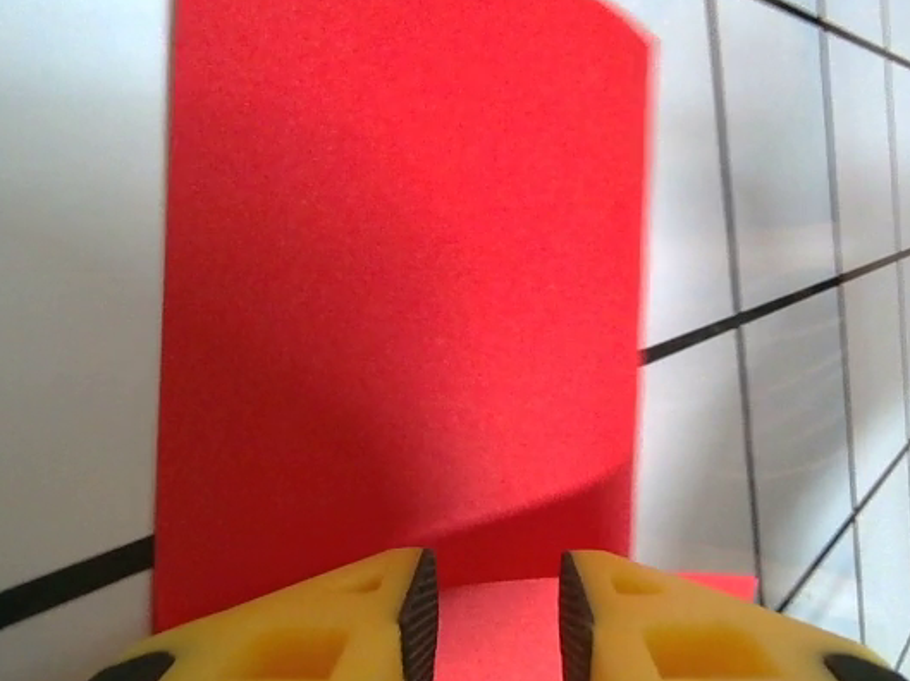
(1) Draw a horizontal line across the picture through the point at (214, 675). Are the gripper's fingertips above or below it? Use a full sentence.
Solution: In the picture, the gripper's fingertips are above the point at (214, 675).
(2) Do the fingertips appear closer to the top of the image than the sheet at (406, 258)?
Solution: No.
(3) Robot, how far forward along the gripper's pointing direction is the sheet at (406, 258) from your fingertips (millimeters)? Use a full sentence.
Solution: The fingertips would draw even with the sheet at (406, 258) after a forward move of 35 mm.
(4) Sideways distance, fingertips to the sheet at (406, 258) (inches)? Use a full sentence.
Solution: The lateral shift required before the jaws line up with the sheet at (406, 258) is 0.6 in to the left.
